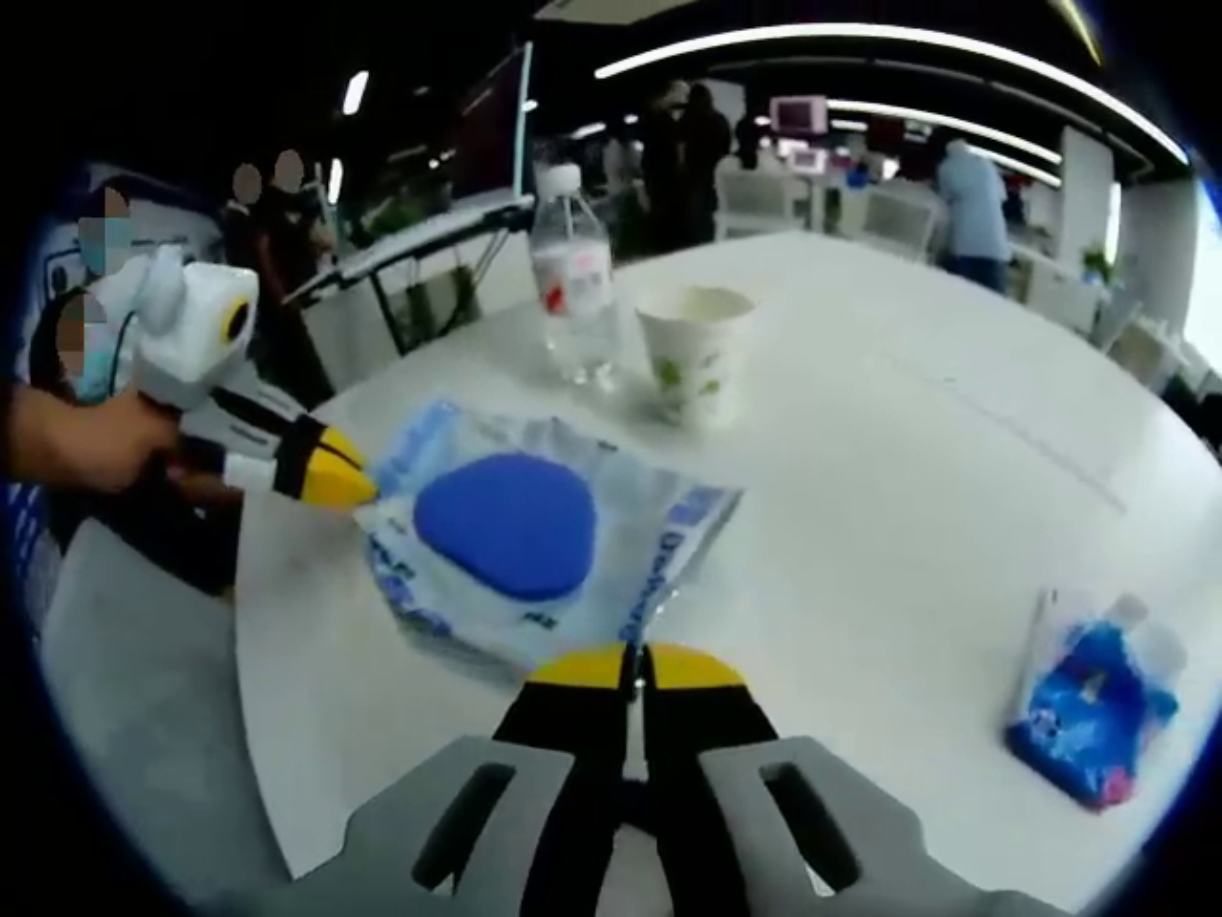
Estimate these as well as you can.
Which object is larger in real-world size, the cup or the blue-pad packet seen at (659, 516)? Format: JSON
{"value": "blue-pad packet"}
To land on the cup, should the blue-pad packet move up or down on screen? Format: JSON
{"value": "up"}
